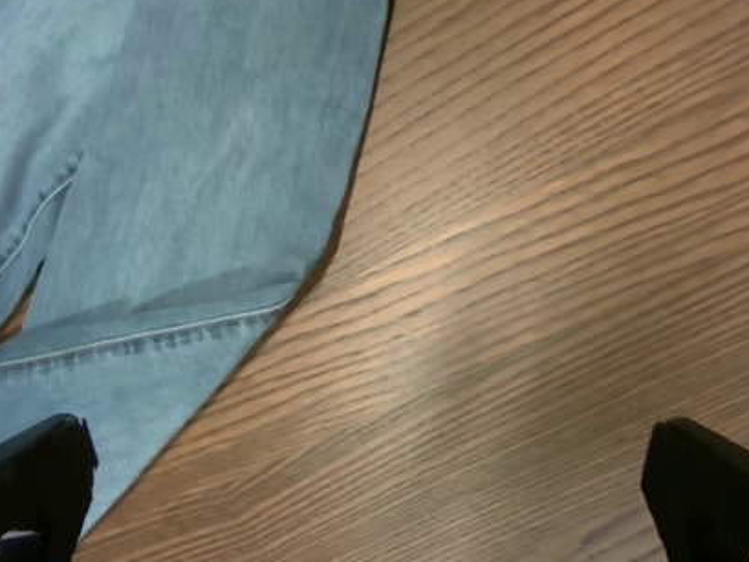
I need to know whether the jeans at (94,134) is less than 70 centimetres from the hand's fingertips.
yes
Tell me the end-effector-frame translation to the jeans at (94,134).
left 17.8 centimetres, then down 3.1 centimetres, then forward 29.8 centimetres
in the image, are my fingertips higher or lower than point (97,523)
higher
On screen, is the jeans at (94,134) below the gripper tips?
no
